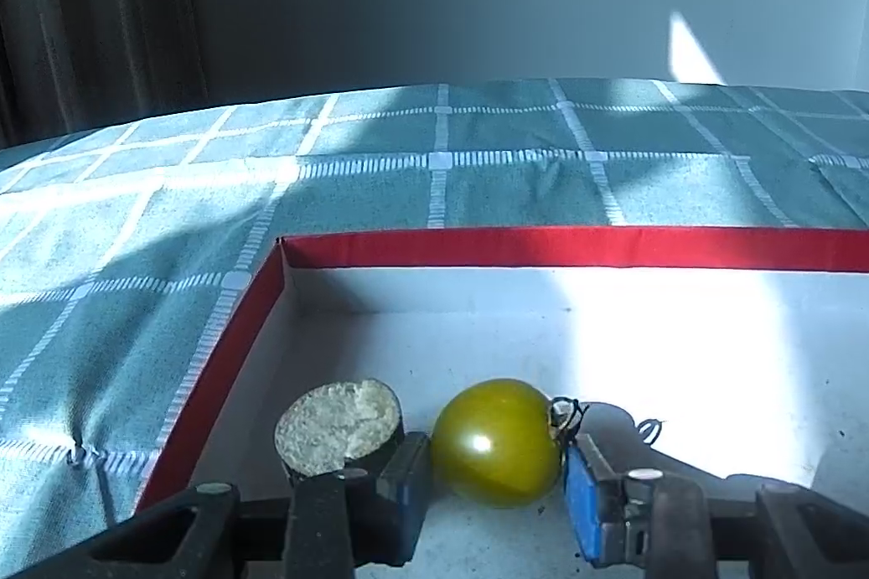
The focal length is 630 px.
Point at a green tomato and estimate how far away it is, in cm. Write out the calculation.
Location: (493, 450)
Opposite edges: (479, 384), (506, 506)
Size in the image = sqrt((506 - 479)^2 + (506 - 384)^2) = 125 px
Physical size ≈ 2.9 cm
Depth = focal length * physical size / size in the image = 630 * 2.9 / 125 = 14.6 cm
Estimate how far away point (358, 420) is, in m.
0.153
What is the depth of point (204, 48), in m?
1.049
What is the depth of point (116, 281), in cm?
26.3
